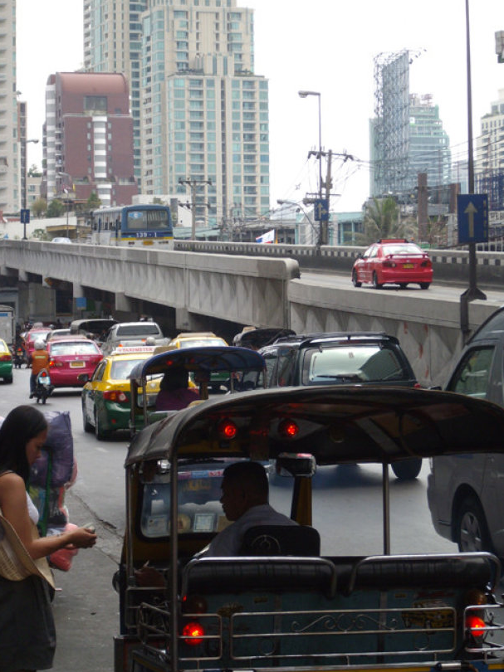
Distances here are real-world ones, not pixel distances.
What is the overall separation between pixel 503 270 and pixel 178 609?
3138 centimetres

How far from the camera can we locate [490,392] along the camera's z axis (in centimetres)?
817

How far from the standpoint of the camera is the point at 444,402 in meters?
4.53

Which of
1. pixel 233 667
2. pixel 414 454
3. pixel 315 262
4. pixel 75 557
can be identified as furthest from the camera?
pixel 315 262

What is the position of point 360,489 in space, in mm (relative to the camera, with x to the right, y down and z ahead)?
(568, 799, 5873)

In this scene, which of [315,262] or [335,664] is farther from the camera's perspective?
[315,262]

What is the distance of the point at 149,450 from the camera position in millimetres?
4767

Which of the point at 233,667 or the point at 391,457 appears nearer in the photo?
the point at 233,667

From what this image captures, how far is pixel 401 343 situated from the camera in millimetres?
24955

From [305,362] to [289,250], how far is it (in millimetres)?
53011

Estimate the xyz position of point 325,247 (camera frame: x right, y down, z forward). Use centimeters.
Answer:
(390, -473, 6012)

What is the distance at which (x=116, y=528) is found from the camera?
37.2 feet

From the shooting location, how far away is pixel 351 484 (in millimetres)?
5916

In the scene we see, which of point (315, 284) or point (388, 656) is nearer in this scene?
point (388, 656)

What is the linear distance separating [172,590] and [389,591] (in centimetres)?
86

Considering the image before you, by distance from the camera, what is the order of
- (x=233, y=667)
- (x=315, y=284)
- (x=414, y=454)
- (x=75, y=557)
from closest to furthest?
1. (x=233, y=667)
2. (x=414, y=454)
3. (x=75, y=557)
4. (x=315, y=284)

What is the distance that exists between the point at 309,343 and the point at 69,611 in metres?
6.95

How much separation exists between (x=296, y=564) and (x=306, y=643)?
1.07 feet

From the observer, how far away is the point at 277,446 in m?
5.38

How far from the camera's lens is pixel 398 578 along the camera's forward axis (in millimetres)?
4362

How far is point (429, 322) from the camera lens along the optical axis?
2349 cm

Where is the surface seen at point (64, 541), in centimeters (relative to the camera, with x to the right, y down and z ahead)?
(-79, 86, 474)

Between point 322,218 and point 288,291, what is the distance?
81.5 ft
